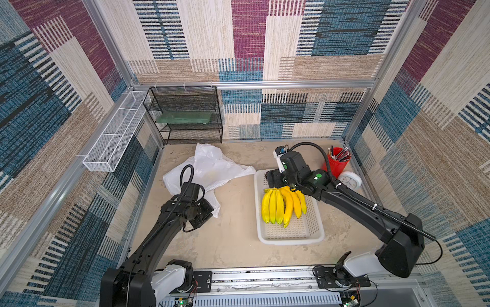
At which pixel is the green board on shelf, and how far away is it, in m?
(199, 117), 1.089 m
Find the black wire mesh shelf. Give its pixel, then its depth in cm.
(184, 114), 107.7 cm
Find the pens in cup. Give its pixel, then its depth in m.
(345, 155), 0.965 m
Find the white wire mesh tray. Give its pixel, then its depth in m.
(121, 135), 0.721 m
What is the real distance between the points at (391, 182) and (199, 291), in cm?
95.5
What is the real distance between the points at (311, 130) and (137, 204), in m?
1.087
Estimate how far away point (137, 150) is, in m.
1.016
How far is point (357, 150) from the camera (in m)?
1.182
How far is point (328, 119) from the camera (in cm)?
117.2
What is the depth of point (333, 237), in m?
0.857
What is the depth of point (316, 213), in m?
0.824
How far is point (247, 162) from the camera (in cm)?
113.6
